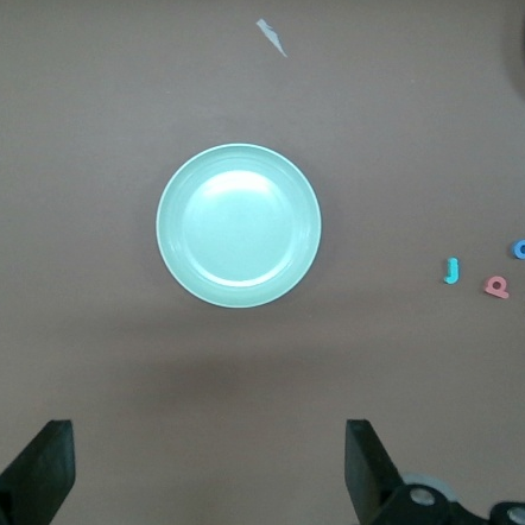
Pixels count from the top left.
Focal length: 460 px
What is the plate near 238,212's position relative to the fingertips, in the tool frame?
=> 0.7 cm to the right; 8.0 cm up; 41.7 cm forward
